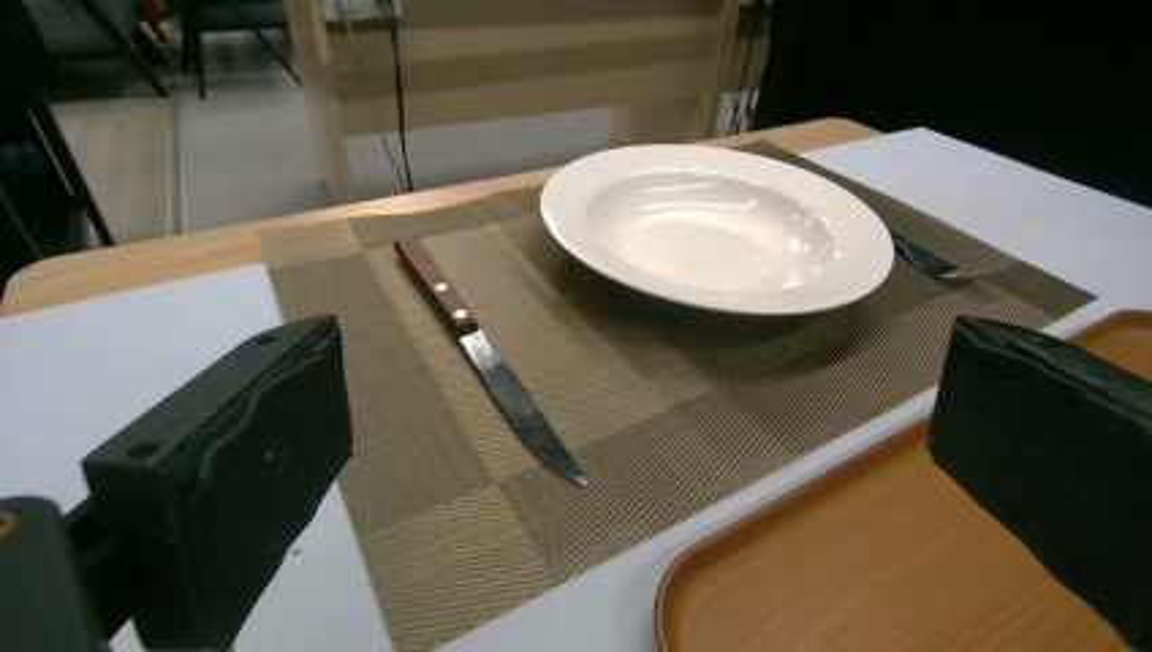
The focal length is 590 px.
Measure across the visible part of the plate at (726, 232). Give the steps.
True size: about 20.7 cm
Opposite edges: (541, 200), (892, 258)
Apparent size = sqrt((892 - 541)^2 + (258 - 200)^2) = 356 px
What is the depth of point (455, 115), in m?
1.515
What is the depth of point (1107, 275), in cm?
40.2
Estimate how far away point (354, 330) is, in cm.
31.4
